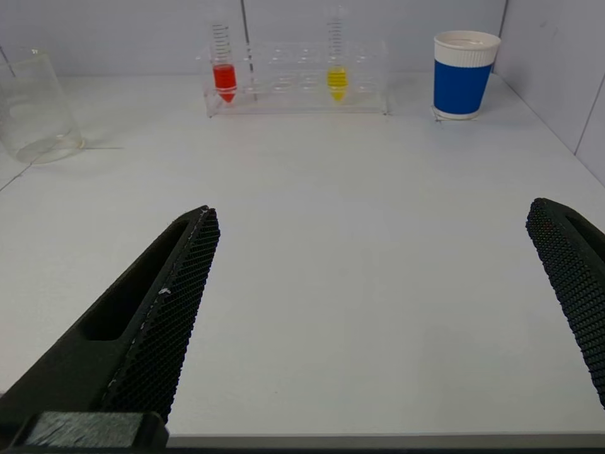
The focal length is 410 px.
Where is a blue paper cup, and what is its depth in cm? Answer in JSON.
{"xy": [466, 49], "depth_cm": 45.5}
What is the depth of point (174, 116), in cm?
53.4
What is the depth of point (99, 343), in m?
0.076
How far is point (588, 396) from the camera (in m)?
0.223
